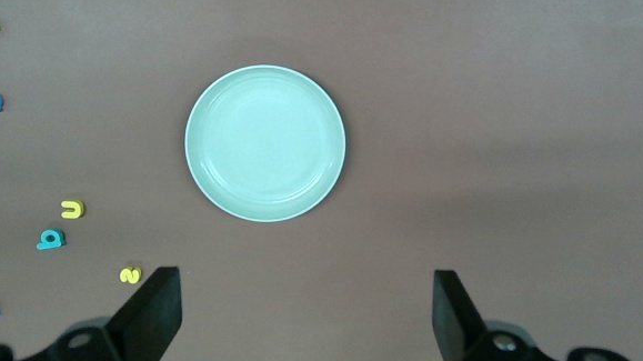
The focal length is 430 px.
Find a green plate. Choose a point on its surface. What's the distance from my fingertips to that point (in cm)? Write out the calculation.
Where the fingertips would meet: pixel (310, 279), depth ≈ 16.4 cm
Green plate: pixel (267, 141), depth ≈ 55.4 cm
Forward = object depth − fingertip depth = 55.4 − 16.4 = 39.0 cm
Right of the fingertips ≈ -8.2 cm
Down from the fingertips ≈ -3.6 cm
Straight-line distance = √(forward² + right² + down²) = √(39.0² + (-8.2)² + (-3.6)²) = 40.0 cm
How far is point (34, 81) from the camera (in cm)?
53.5
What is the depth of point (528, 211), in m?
0.58
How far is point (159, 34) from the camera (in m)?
0.53
